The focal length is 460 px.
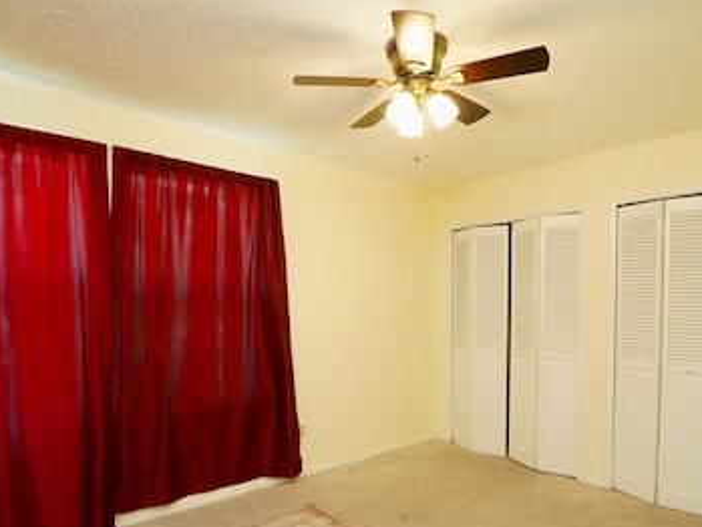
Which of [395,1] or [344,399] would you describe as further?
[344,399]

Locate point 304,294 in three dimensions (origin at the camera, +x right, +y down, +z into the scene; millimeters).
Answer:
(-349, 269, 3612)

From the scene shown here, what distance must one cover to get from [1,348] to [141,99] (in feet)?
4.93

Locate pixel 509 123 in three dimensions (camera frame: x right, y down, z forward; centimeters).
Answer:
(99, -84, 294)

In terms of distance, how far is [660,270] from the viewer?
3.09m

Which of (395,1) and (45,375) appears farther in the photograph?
(45,375)

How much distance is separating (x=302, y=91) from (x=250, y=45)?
0.46m

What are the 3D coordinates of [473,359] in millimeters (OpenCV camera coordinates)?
(1152, 913, 4205)

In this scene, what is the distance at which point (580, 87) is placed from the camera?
96.3 inches

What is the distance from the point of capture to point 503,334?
157 inches

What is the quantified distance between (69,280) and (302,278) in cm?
159

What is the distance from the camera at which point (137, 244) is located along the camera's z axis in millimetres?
2752

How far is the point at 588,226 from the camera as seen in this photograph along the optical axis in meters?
3.47

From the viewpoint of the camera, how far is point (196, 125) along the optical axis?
3124 mm

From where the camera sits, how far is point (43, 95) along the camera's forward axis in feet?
8.51

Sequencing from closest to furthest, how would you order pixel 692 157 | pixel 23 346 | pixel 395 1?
pixel 395 1 → pixel 23 346 → pixel 692 157

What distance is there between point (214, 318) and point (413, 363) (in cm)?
208

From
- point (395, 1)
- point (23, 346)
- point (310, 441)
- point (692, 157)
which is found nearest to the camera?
point (395, 1)

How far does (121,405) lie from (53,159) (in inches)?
52.9

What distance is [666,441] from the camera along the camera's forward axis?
2938mm

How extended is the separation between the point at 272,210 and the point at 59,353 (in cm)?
159

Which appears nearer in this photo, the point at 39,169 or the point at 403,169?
the point at 39,169

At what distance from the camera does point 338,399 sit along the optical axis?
3747 mm
